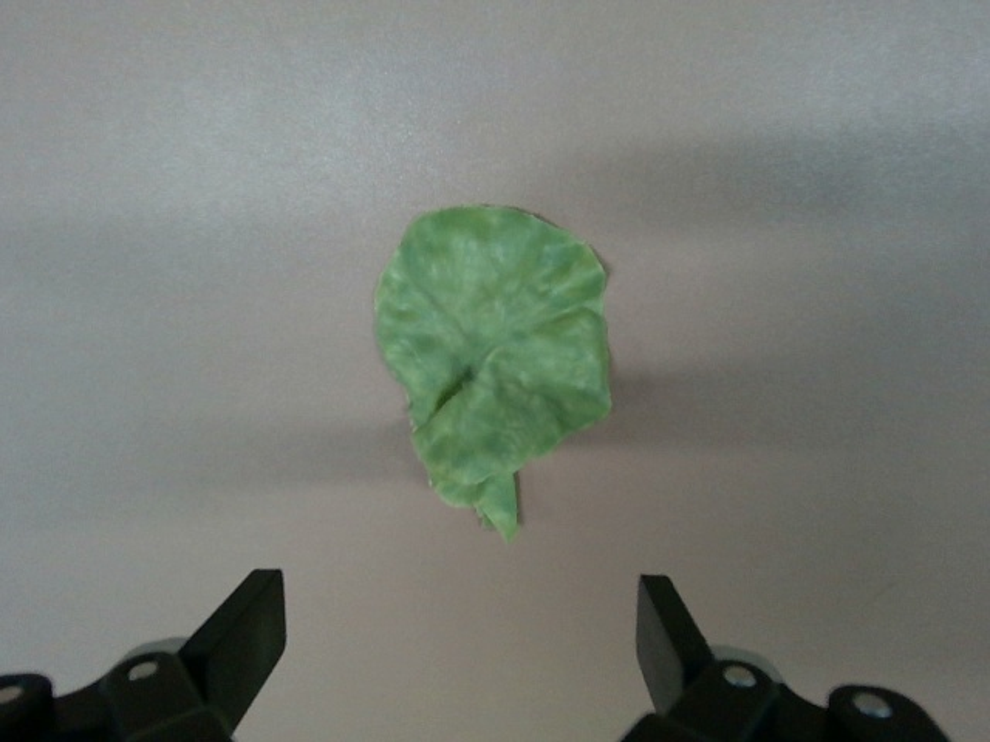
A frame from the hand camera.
1. Looking at the picture, what's the actual width of the leaf?
9.4 cm
2. how big is the leaf lengthwise
14.8 cm
3. I want to know how far the leaf is from the camera.
25.5 cm
